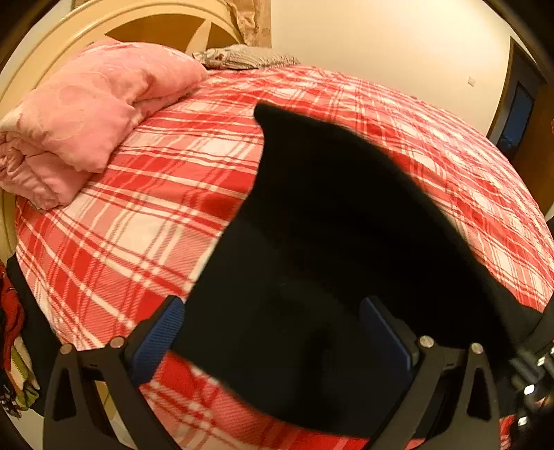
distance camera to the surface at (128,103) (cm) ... 25.2
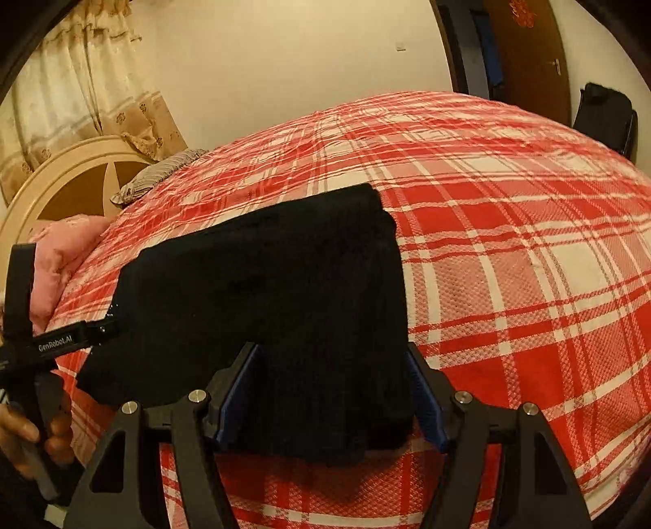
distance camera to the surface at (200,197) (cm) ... 43.0
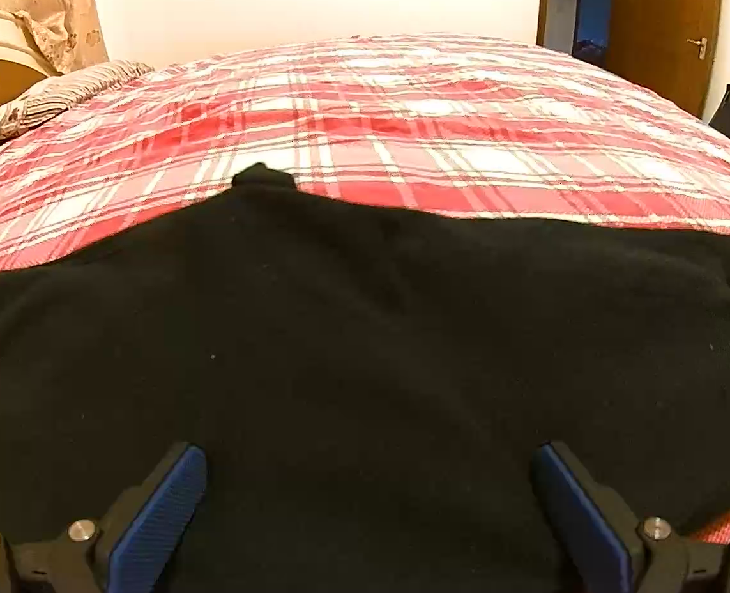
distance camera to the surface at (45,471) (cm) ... 8.2
